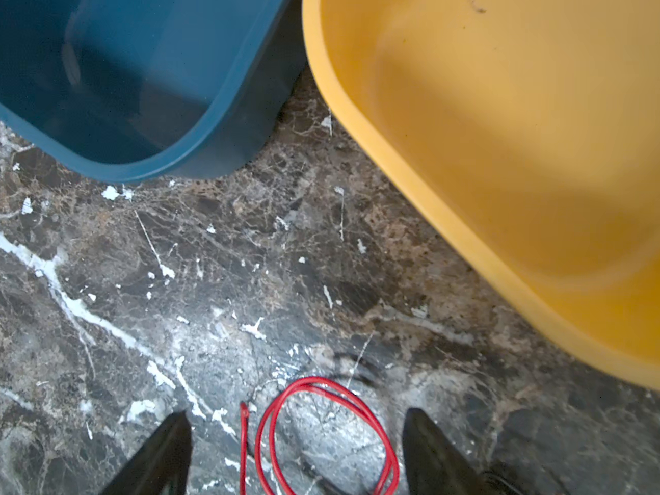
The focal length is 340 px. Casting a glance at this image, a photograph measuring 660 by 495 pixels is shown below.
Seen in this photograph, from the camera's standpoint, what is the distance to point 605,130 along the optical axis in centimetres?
14.3

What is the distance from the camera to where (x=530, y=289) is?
9.0 centimetres

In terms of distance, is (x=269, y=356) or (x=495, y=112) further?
(x=269, y=356)

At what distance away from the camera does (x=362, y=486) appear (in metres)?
0.164

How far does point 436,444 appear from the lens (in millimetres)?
82

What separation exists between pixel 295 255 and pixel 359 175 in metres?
0.047

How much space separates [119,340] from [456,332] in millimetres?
176

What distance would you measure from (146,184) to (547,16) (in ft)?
0.659

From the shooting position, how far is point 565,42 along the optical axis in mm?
145

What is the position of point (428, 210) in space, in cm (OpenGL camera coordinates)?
(2.5, 0.9, -9.3)

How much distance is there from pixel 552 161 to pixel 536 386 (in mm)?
86

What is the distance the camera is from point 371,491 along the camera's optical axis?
164 mm

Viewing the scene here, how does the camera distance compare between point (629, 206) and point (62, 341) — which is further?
point (62, 341)

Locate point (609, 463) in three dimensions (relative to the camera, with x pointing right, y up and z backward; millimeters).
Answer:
(108, -79, -149)

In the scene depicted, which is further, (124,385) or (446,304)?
(124,385)

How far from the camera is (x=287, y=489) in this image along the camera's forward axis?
16.8 cm

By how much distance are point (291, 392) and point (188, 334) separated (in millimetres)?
61

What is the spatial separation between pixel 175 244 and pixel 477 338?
0.153 metres

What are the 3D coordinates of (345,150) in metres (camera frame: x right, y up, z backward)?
(0.007, 0.043, -0.162)

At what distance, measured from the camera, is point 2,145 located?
0.196m

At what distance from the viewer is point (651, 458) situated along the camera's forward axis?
0.147 metres
